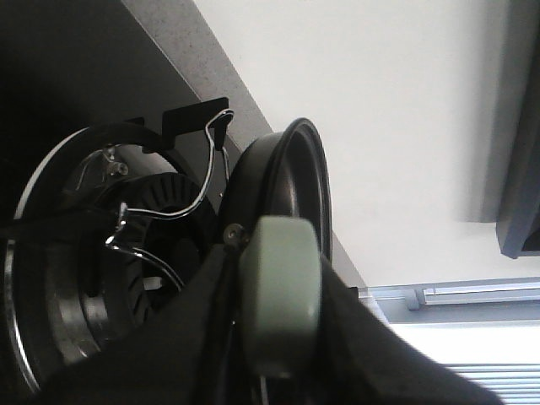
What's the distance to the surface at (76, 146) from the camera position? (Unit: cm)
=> 21.2
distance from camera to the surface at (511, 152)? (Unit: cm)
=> 59.2
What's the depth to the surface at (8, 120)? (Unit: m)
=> 0.195
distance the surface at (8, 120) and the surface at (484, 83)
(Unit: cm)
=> 47.3
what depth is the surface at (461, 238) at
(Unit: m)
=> 0.876
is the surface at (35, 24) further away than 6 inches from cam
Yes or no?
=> yes
